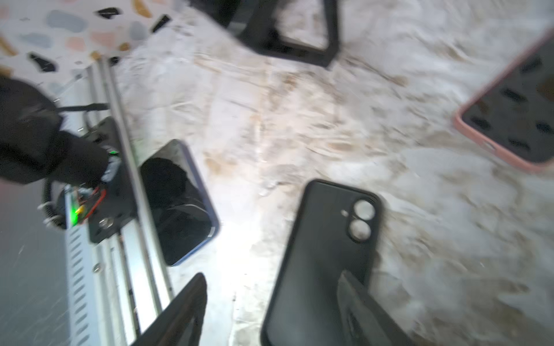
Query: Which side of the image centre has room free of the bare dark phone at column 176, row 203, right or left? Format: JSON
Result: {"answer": "right"}
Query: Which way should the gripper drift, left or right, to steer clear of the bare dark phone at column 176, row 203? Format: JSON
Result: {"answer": "right"}
